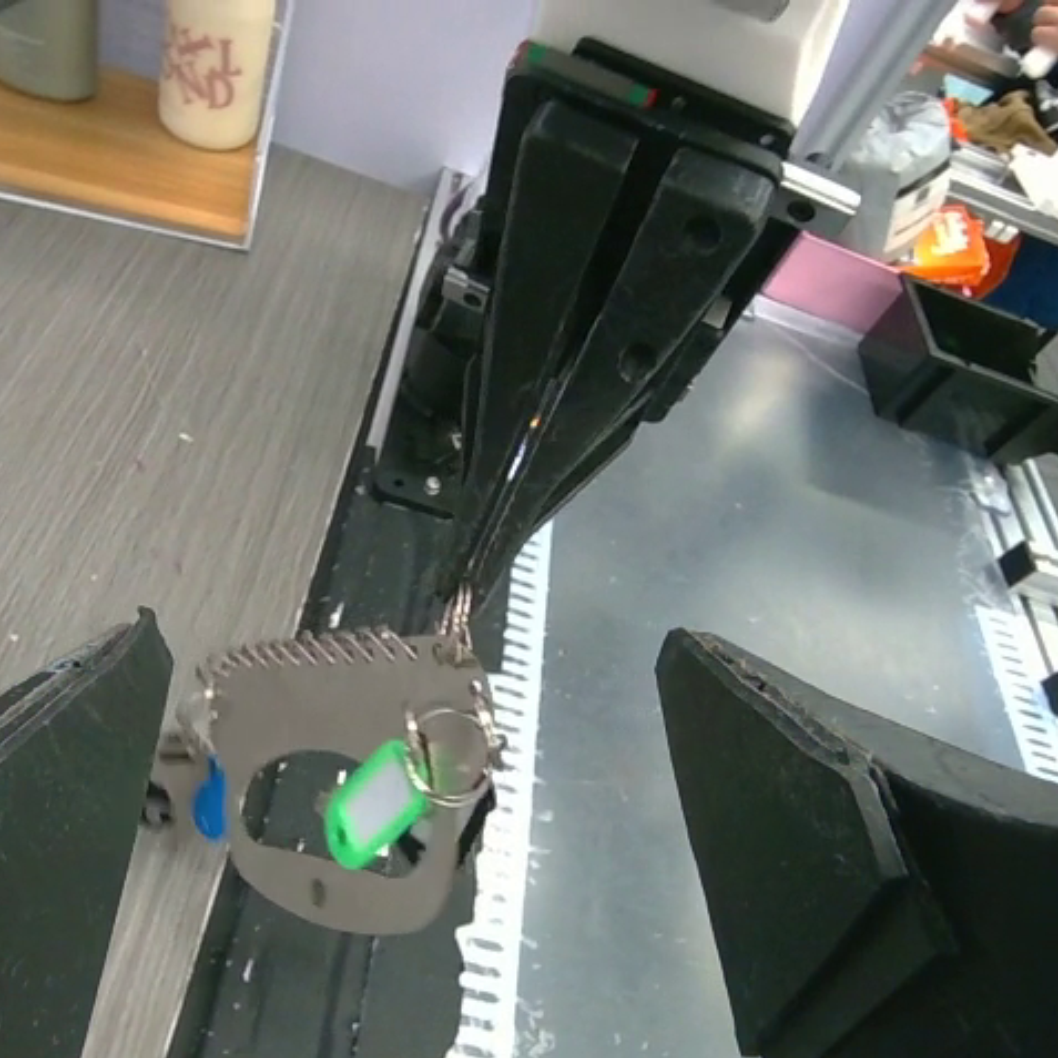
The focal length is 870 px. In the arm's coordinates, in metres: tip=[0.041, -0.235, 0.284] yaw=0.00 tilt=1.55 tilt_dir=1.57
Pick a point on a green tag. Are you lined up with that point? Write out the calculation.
Green tag: at (378, 804)
Going straight down, the gripper lands at: (235, 984)
Gap right in the picture ≈ 0.015 m
Gap up in the picture ≈ 0.008 m
Picture right, in the arm's axes = (cos(yaw), sin(yaw)) = (cos(0.00), sin(0.00)) = (1.000, 0.000)
Picture up, in the arm's axes = (-sin(yaw), cos(yaw)) = (0.000, 1.000)
Move = gap right × picture right + gap up × picture up = 0.015 × (1.000, 0.000) + 0.008 × (0.000, 1.000) = (0.015, 0.008) m
Goal = tip + move = (0.041, -0.235) + (0.015, 0.008) = (0.056, -0.227) m
Length of the move = √(0.015² + 0.008²) = 0.017 m
Lined up (within 0.02 m)? 0.017 < 0.02, so yes
